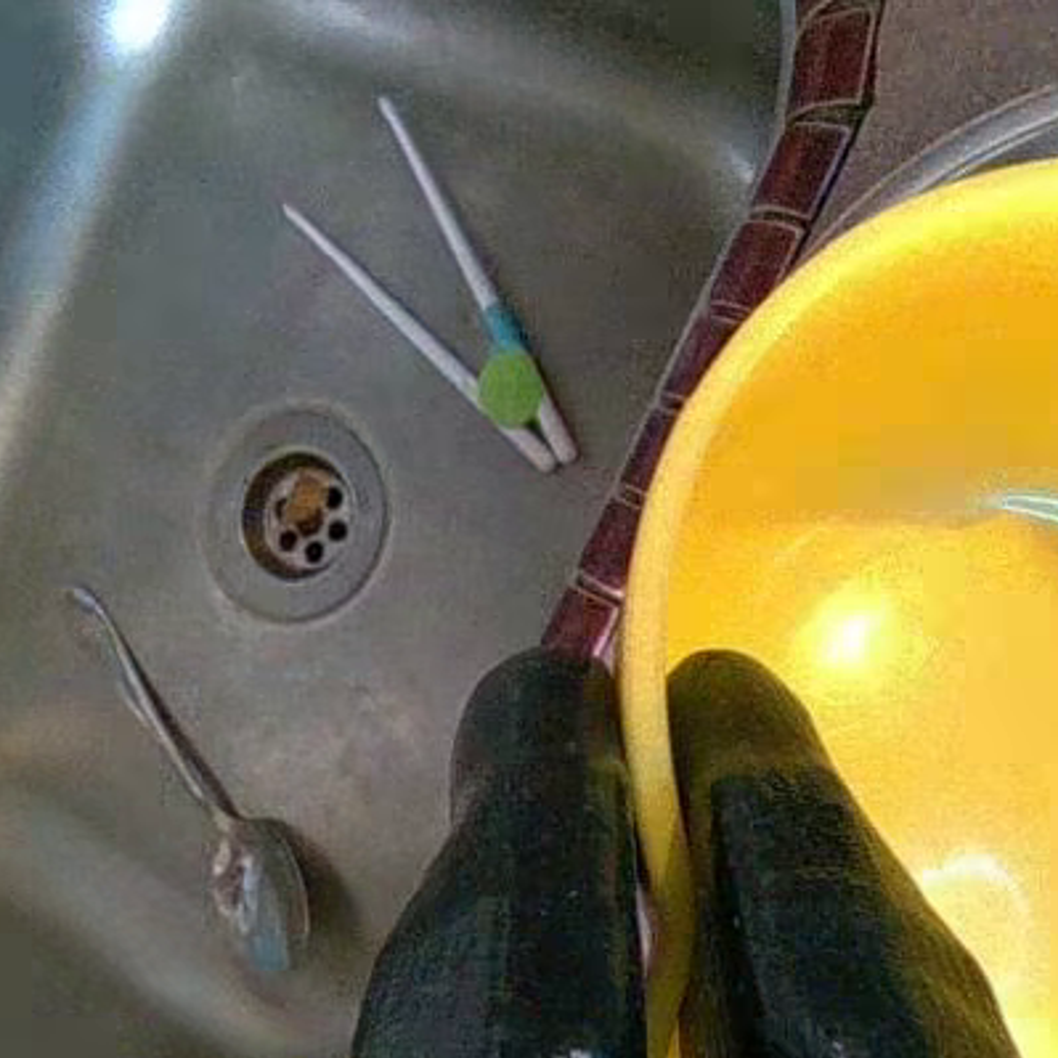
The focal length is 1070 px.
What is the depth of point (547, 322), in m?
0.377
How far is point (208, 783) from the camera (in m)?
0.433
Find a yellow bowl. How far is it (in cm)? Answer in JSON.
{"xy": [1027, 478], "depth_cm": 13.0}
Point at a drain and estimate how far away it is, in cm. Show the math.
Pixel: (295, 523)
Endpoints: (296, 409), (296, 619)
Size in the image = 619 - 409 = 210 px
Real size ≈ 8.3 cm
Distance from the camera = focal length × real size / size in the image = 1070 × 8.3 / 210 = 42.3 cm
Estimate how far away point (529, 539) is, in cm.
38.6
